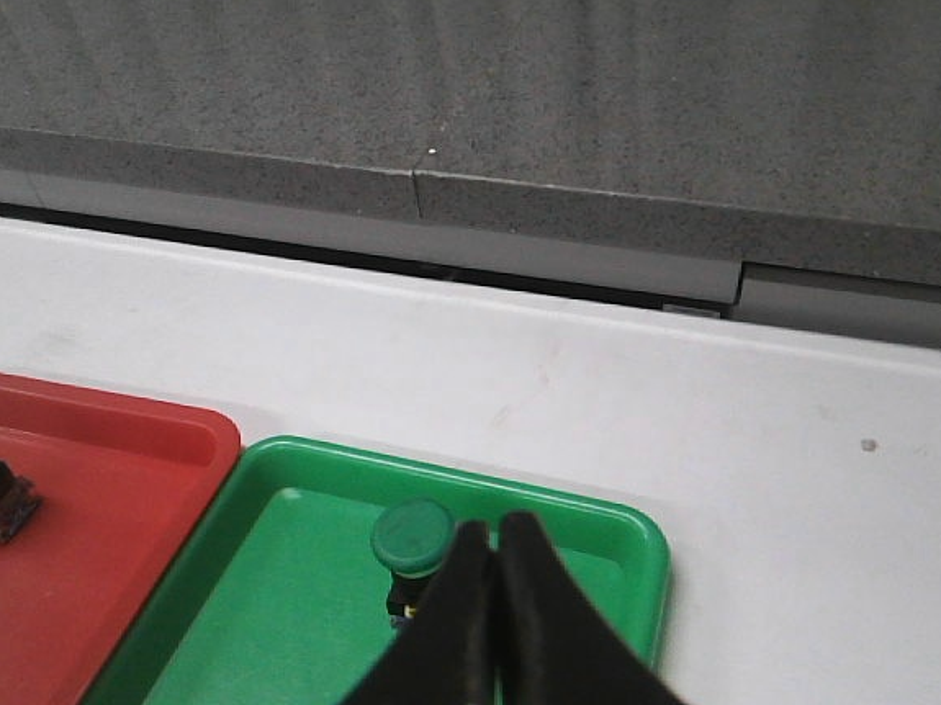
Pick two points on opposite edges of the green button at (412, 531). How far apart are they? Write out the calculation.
True size ≈ 3.6 cm
Edge pixels: (393, 571), (429, 499)
Apparent size = √((429 - 393)² + (571 - 499)²) = 80 px
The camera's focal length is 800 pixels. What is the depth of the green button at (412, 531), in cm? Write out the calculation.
Distance = focal length · true size / apparent size = 800 · 3.6 / 80 = 36.0 cm
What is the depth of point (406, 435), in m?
0.507
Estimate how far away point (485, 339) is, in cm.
56.8
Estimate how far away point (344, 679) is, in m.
0.396
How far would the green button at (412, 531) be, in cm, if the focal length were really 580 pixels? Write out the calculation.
Distance = focal length · true size / apparent size = 580 · 3.6 / 80 = 26.1 cm
